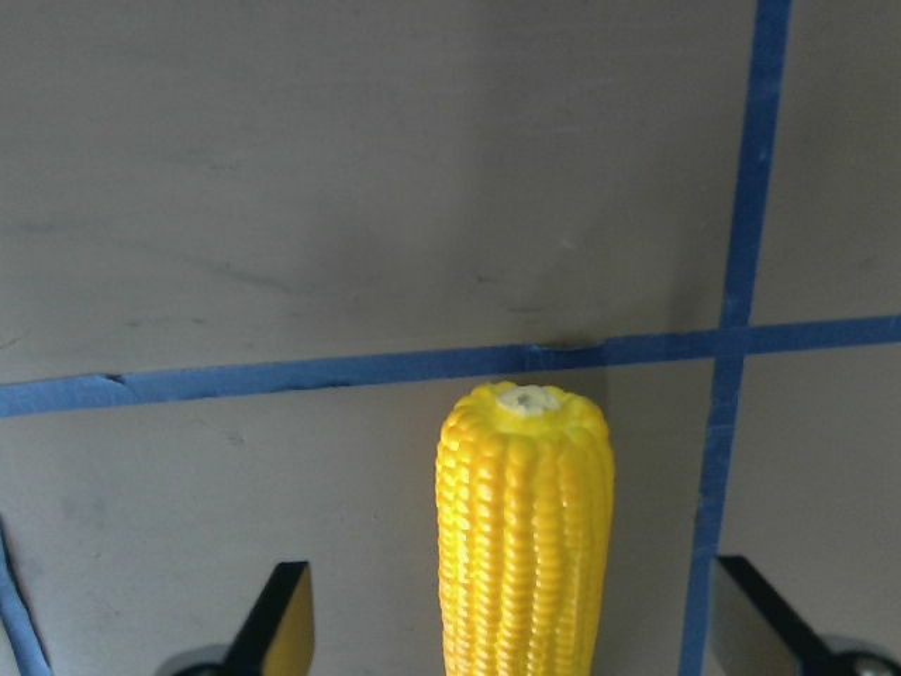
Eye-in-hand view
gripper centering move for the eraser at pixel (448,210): Eraser not visible.
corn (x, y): (524,535)
